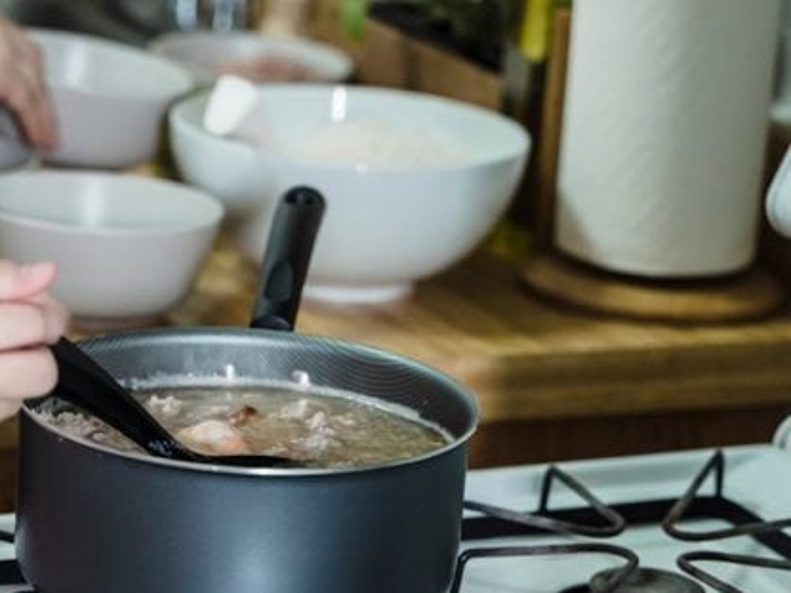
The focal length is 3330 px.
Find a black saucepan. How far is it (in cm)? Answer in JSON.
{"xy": [248, 515], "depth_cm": 134.0}
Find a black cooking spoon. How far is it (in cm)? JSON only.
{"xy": [119, 401], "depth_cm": 139.1}
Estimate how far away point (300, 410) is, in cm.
149.0
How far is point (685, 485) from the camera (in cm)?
171.9
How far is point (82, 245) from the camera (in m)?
1.942
